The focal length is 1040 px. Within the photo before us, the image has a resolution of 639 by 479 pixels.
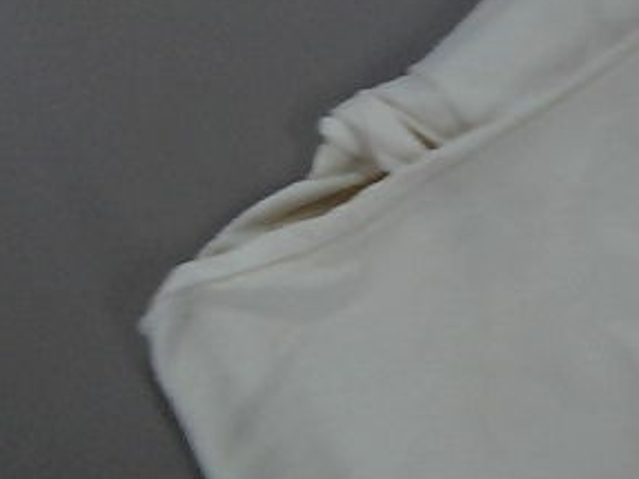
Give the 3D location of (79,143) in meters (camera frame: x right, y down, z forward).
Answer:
(-0.062, -0.025, 0.278)

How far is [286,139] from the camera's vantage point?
0.273 metres

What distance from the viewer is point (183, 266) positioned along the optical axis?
0.884 ft

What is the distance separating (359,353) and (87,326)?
6.8cm

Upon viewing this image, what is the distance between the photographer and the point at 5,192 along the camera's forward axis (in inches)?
10.94

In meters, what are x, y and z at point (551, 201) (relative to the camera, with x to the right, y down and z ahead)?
(0.059, -0.009, 0.260)

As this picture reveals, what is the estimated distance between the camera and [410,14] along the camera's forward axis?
0.275m

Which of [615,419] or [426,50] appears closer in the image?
[615,419]

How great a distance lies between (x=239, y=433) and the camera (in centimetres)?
26.0

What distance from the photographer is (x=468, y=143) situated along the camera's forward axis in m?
0.267

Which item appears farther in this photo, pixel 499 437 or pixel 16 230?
pixel 16 230

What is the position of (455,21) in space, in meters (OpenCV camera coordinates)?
(0.036, -0.059, 0.274)

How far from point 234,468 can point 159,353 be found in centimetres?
3.4

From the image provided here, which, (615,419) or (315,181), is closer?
(615,419)

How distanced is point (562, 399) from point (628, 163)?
0.062 metres

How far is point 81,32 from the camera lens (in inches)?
11.18

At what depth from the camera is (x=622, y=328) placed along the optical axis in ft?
0.828

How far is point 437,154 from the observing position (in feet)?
0.877

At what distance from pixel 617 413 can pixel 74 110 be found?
6.26 inches

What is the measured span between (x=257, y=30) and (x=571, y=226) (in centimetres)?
9.9
